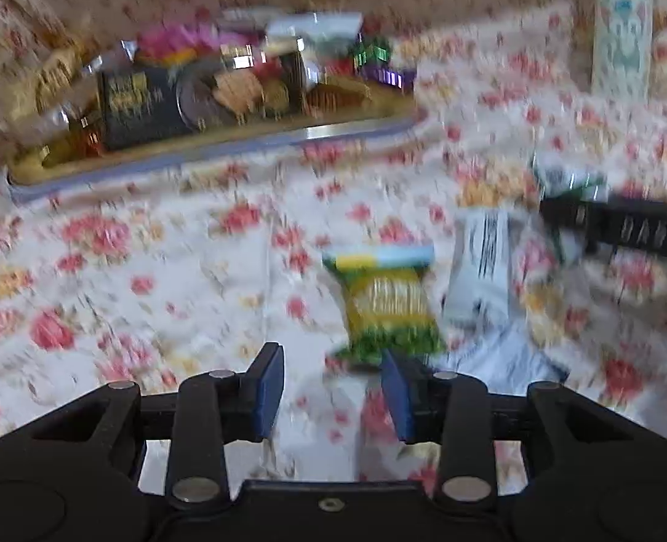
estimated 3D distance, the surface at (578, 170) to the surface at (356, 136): 162 millimeters
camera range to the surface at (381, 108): 289 millimeters
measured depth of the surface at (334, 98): 298 millimeters
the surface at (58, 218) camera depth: 263 millimeters
